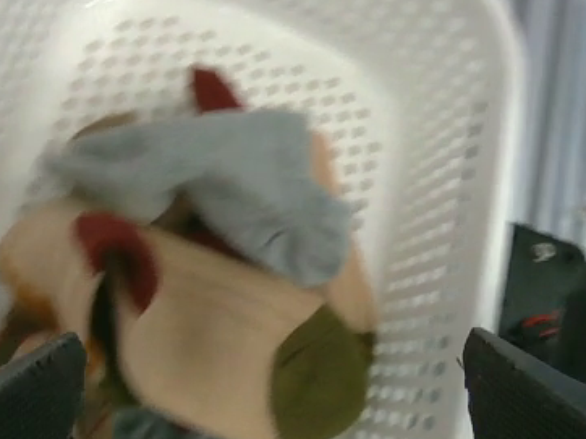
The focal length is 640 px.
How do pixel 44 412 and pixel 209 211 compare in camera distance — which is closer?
pixel 44 412

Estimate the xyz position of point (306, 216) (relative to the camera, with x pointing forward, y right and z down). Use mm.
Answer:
(271, 6, -1)

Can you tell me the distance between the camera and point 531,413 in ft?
0.360

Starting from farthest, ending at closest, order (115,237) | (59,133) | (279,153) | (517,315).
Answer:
1. (517,315)
2. (59,133)
3. (279,153)
4. (115,237)

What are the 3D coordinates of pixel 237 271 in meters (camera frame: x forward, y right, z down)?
(0.285, -0.025, 0.024)

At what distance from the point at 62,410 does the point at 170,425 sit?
0.138m

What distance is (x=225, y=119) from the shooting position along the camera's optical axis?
0.259 m

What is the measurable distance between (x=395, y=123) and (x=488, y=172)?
0.089 metres

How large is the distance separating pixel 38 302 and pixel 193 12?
0.190m

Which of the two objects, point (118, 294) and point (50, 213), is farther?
point (50, 213)

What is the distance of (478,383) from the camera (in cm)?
13.9

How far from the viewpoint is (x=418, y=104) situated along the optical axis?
0.356 meters

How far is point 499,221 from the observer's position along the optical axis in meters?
0.274

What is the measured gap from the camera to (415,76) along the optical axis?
353 millimetres

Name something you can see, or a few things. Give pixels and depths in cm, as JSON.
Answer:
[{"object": "grey sock", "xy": [217, 182], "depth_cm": 26.1}]

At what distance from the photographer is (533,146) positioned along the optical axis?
1.300 feet

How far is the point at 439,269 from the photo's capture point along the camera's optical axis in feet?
0.978

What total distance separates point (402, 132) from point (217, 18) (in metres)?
0.120
